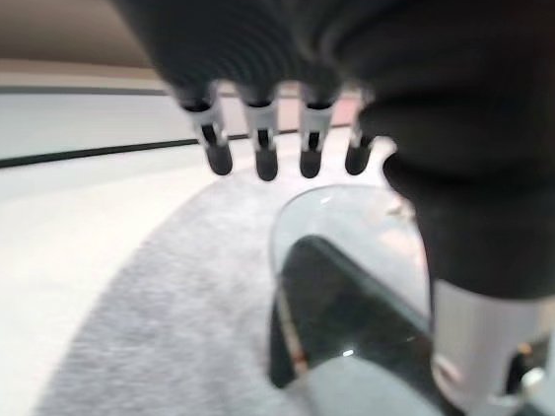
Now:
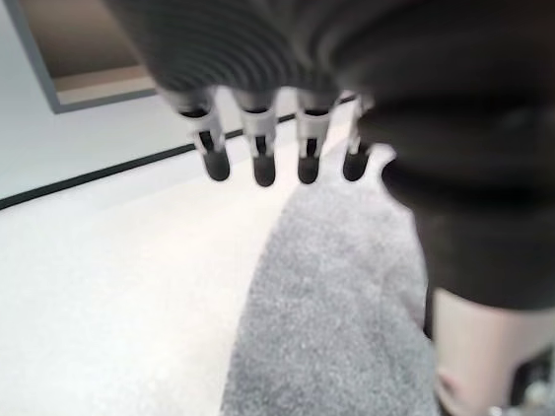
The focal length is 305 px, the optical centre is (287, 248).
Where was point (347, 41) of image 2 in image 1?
on the gripper
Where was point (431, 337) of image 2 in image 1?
[274, 385]
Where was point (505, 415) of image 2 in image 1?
on the gripper
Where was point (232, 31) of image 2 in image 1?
on the gripper
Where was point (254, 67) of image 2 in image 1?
on the gripper
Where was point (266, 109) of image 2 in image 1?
on the gripper
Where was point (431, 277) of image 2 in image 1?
on the gripper
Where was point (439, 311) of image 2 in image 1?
on the gripper
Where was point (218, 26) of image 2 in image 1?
on the gripper
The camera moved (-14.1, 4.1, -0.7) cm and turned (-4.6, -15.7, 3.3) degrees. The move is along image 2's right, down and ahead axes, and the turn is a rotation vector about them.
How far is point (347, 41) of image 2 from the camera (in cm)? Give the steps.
In image 1: it moves with the camera, so can't triangulate
Depth by eye ~ 5.2 cm
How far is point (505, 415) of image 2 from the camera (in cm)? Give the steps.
In image 1: it moves with the camera, so can't triangulate
Depth by eye ~ 6.3 cm
